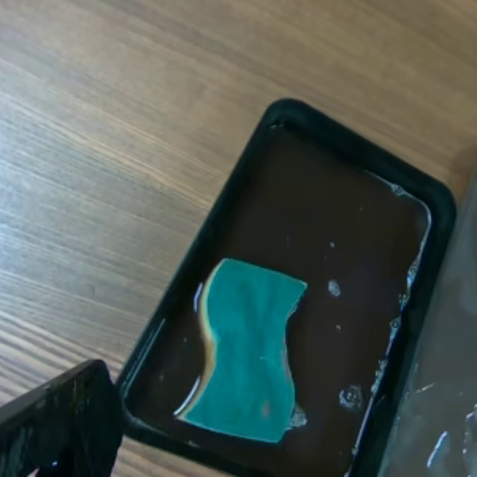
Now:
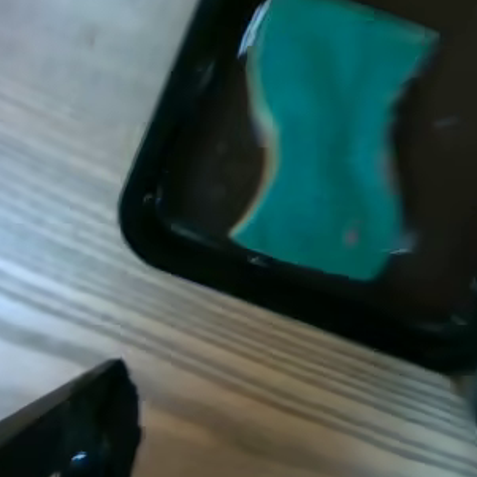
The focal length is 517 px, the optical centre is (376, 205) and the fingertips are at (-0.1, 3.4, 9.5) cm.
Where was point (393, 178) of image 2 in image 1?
[289, 371]
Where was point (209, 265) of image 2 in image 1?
[159, 440]
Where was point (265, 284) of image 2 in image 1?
[198, 454]
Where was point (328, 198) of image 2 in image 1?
[249, 384]
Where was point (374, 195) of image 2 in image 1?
[279, 381]
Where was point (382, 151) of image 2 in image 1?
[284, 351]
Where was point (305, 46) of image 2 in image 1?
[237, 289]
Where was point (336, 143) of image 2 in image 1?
[255, 347]
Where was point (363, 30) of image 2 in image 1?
[272, 278]
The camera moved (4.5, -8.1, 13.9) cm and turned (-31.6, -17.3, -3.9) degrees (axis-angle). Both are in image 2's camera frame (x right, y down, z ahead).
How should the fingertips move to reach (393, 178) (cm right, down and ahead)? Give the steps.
Match in image 1: (289, 371)
Lens distortion: small
With the camera's turn undone = (289, 371) rotated by (31.6, 17.3, 3.9) degrees = (450, 75)
Shift in y = 75 - 178 = -103 px
Pixels from centre = 75 - 205 = -130 px
Depth = (focal length · move down - pixels from centre · move ahead) / shift = (517 · (-8.1) - (-130) · 13.9) / (-103) = (-4187.7 - (-1807)) / (-103) = -2380.7 / (-103) = 23.1 cm
Right of the camera = (x - centre x) · depth / focal length = (393 - 376) · 23.1 / 517 = 0.8 cm
Down from the camera = (y - centre y) · depth / focal length = (178 - 205) · 23.1 / 517 = -1.2 cm
Offset = (right, down, depth) - fingertips = (0.8, -1.2, 23.1) - (-0.1, 3.4, 9.5) = (0.9, -4.6, 13.6) cm
Would the fingertips close on that exact spot? no
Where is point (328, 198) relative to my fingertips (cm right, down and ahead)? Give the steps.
Match in image 1: (249, 384)
Lens distortion: small
With the camera's turn undone = (249, 384) rotated by (31.6, 17.3, 3.9) degrees = (411, 84)
Shift in y = 84 - 198 = -114 px
Pixels from centre = 84 - 205 = -121 px
Depth = (focal length · move down - pixels from centre · move ahead) / shift = (517 · (-8.1) - (-121) · 13.9) / (-114) = (-4187.7 - (-1681.9)) / (-114) = -2505.8 / (-114) = 22.0 cm
Right of the camera = (x - centre x) · depth / focal length = (328 - 376) · 22.0 / 517 = -2.0 cm
Down from the camera = (y - centre y) · depth / focal length = (198 - 205) · 22.0 / 517 = -0.3 cm
Offset = (right, down, depth) - fingertips = (-2.0, -0.3, 22.0) - (-0.1, 3.4, 9.5) = (-1.9, -3.7, 12.5) cm
Would the fingertips close on that exact spot? no
